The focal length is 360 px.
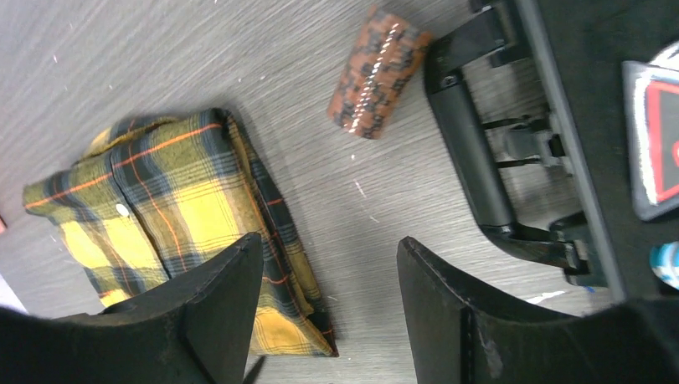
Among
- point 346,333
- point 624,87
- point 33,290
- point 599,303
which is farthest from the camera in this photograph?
point 33,290

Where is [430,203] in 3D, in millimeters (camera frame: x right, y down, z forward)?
(65, 8, 258)

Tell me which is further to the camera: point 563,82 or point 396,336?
point 396,336

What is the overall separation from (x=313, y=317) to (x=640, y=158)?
26.6cm

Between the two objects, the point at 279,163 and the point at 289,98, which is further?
the point at 279,163

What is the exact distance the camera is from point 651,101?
0.150 meters

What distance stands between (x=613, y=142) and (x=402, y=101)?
4.68 inches

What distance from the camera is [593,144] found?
162mm

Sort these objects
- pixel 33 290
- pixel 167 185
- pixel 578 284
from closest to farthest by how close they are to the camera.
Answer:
pixel 578 284, pixel 167 185, pixel 33 290

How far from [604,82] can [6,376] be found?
20.0cm

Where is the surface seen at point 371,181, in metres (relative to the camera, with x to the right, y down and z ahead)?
(0.024, -0.007, 0.270)

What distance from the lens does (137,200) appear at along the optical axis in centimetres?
31.4

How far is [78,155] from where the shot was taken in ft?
1.324

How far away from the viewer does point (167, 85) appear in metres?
0.314

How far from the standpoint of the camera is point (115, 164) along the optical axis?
1.009 feet

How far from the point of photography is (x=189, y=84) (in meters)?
0.304

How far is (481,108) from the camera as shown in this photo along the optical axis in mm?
220

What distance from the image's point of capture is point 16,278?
1.982 ft

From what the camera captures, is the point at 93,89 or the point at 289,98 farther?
the point at 93,89

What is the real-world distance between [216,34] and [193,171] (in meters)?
0.107

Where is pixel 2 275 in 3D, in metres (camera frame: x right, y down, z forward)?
(-0.592, 0.147, 0.623)

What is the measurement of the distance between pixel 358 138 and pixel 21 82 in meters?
0.400

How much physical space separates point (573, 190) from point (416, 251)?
0.154m
